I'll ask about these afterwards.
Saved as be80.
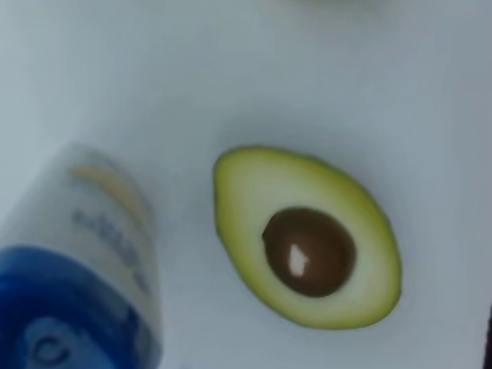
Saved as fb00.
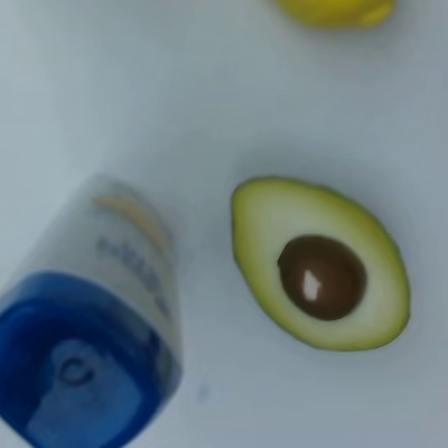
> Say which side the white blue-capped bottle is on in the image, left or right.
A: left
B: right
A
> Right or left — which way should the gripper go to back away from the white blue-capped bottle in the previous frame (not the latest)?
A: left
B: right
B
